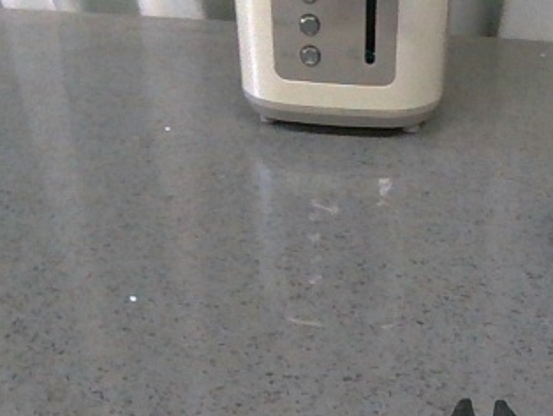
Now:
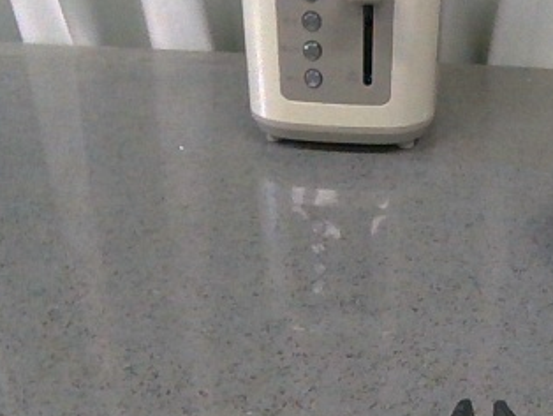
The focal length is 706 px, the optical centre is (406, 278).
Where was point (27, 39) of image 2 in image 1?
[5, 4]
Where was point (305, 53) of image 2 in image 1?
[302, 28]
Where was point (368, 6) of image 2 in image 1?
out of view
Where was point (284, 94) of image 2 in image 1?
[279, 72]
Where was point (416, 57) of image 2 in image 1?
[423, 33]
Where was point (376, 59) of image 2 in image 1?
[379, 34]
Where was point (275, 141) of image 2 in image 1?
[269, 123]
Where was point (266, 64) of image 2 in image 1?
[259, 39]
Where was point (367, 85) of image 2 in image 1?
[369, 63]
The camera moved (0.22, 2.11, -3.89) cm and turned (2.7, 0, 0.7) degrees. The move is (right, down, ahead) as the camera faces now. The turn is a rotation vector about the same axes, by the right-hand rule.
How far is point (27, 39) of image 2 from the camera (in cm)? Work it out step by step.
In image 1: (5, 4)
Lens distortion: too large to triangulate
Depth by eye ~ 81.0 cm
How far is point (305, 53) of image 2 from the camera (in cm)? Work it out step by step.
In image 1: (302, 28)
Lens distortion: small
Corrected for the turn = (302, 28) rotated by (-2.7, 0, -0.7) degrees = (301, 66)
Disparity in y = 66 - 53 = 13 px
Pixels from centre = 66 - 278 = -212 px
Depth = (focal length * move down - pixels from centre * move ahead) / disparity = (706 * 2.11 - (-212) * (-3.89)) / 13 = (1489.66 - 824.68) / 13 = 664.98 / 13 = 51.2 cm
